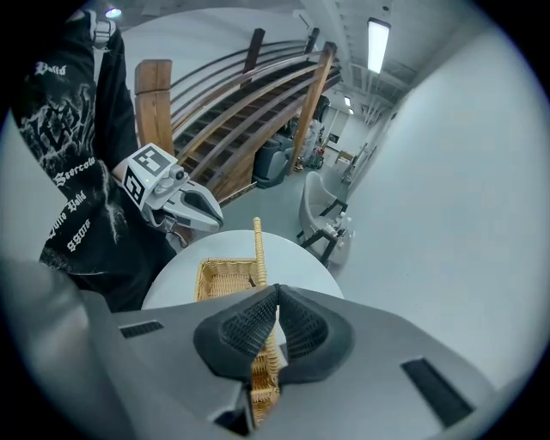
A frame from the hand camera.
- Is the point at column 318, row 278 or the point at column 309, row 106 the nearer one?
= point at column 318, row 278
- Give me the depth of the point at column 180, row 153. In cm, please. Number only.
= 70.5
- Work out how far the point at column 353, row 228 is from the camera's viewpoint. In cm, please. Number only.
= 123.5
- How far is it from the point at column 215, row 243 over to the point at column 180, row 153, in cm? Number only.
= 78.5
